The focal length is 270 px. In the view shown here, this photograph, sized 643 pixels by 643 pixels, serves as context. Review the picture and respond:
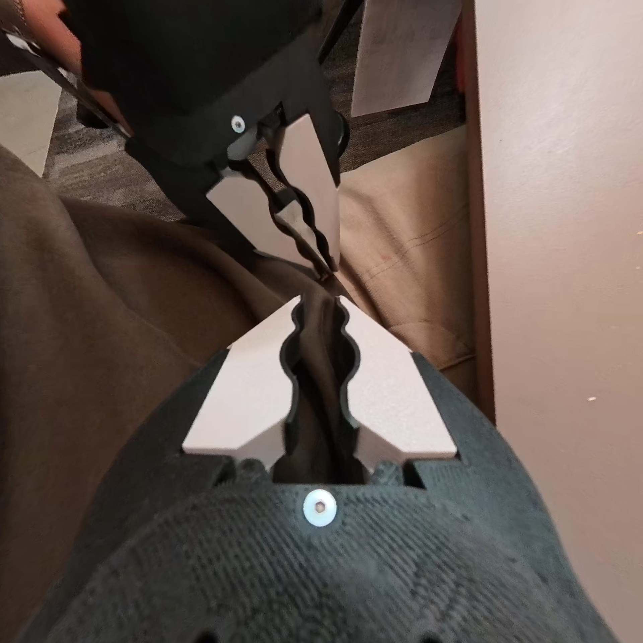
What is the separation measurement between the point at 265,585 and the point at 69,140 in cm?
235.2

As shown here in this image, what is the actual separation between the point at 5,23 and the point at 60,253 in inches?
4.11

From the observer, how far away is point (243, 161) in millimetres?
150

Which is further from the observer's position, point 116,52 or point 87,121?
point 87,121

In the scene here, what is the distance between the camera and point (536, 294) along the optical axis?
0.107 m

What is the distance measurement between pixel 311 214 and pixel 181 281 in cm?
8.7

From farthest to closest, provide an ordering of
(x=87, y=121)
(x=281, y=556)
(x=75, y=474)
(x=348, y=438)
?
(x=87, y=121) → (x=75, y=474) → (x=348, y=438) → (x=281, y=556)

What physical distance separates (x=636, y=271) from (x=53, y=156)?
2.429 m

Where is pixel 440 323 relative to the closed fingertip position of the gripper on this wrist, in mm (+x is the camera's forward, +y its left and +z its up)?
(27, -79, -16)

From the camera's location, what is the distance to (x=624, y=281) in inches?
3.87

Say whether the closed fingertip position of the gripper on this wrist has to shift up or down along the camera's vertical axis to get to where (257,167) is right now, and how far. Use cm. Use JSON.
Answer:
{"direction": "up", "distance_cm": 59.9}

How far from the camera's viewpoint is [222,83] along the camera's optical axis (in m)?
0.054

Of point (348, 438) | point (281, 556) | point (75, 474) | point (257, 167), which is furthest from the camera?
point (257, 167)

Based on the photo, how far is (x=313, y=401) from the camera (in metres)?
0.132

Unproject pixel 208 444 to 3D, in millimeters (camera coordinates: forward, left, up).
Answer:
(65, 27, -29)

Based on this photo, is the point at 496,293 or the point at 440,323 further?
the point at 440,323

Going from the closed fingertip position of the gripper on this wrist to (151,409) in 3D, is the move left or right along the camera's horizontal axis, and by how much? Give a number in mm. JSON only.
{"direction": "left", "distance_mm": 72}

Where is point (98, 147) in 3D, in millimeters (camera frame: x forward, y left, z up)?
(1455, 1200, 938)

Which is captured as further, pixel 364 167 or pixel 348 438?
pixel 364 167

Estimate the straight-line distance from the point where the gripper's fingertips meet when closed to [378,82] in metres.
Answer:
0.807

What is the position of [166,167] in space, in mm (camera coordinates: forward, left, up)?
(119, 69, 68)

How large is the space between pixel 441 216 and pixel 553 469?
17.1cm

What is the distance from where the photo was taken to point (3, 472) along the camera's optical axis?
9.2cm

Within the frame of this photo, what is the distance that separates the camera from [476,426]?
6.9 cm

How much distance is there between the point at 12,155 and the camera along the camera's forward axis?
137mm

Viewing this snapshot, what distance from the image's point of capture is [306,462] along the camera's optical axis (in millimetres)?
124

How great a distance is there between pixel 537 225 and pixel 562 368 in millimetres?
58
